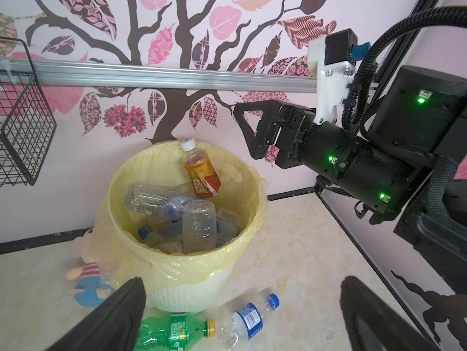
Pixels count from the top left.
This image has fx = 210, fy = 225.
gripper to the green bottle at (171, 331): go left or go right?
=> left
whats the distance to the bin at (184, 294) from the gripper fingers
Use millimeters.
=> 344
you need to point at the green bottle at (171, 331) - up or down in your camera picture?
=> down
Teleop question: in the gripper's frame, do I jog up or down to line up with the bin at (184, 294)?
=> down
